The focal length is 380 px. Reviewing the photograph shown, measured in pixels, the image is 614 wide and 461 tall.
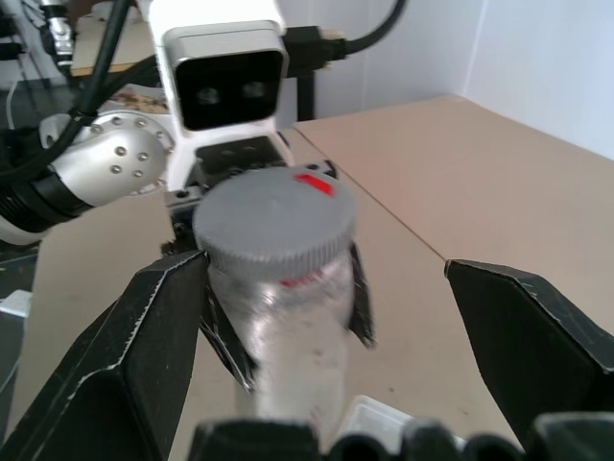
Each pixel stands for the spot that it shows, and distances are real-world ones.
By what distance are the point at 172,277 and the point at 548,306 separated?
0.07 meters

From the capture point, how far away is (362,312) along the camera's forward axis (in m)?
0.14

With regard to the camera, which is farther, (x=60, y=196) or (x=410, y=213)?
(x=410, y=213)

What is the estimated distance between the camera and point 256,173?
138mm

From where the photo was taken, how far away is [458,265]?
9.8cm

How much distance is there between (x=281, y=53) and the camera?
5.32 inches

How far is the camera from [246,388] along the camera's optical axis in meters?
0.12

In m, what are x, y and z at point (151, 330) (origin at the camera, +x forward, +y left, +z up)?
(0.065, 0.026, -0.018)

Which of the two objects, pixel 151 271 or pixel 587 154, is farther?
pixel 587 154

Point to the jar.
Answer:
(289,327)

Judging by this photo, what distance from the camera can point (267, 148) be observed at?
0.17m

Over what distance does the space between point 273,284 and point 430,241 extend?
35.7 cm

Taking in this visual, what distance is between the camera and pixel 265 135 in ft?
0.56

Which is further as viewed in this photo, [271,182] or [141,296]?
[271,182]

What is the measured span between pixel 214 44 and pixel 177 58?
0.045 ft

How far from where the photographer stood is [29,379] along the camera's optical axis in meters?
0.29

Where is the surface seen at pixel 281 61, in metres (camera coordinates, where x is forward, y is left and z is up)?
(0.139, 0.008, 0.061)

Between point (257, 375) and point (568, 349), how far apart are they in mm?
89
